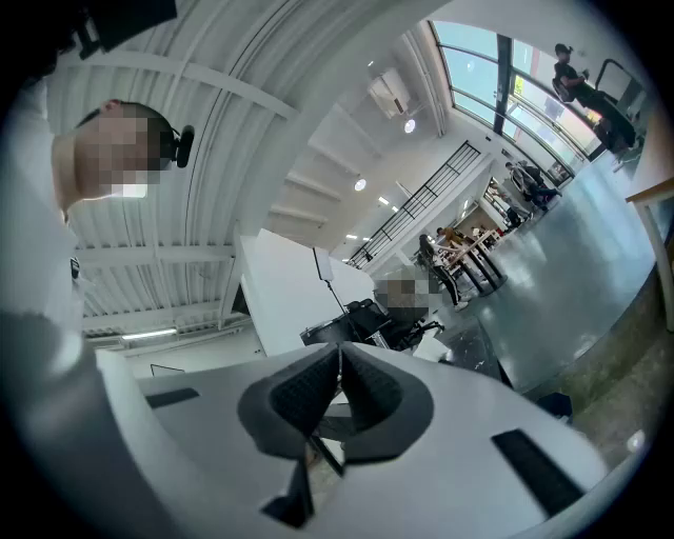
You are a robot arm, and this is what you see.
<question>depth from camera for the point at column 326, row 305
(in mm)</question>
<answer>Somewhere near 2507 millimetres.</answer>
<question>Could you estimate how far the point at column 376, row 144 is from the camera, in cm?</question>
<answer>The camera is 557.1 centimetres from the point at column 376, row 144.</answer>
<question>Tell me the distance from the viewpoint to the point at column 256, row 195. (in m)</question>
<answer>Close to 1.625 metres.</answer>
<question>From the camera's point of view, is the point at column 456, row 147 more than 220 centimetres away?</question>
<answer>yes</answer>
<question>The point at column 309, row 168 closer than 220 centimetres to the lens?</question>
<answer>no</answer>
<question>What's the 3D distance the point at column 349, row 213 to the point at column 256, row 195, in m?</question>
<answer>Best guess: 6.881 metres.</answer>
